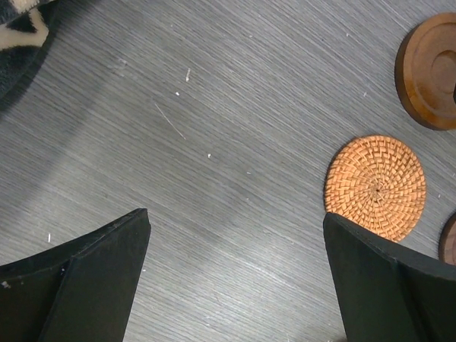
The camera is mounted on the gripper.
Whether the woven coaster at x=375, y=182 is to the gripper's right. Answer in JSON.
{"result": true}
Please estimate the fingertips' distance from the wooden coaster at x=433, y=51. Use centimetres. Answer in JSON.
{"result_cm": 26.5}
What is the depth gap between the gripper fingertips and the woven coaster at x=375, y=182, along the approach direction only, in centimetres? Answer in JSON.
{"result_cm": 9.4}
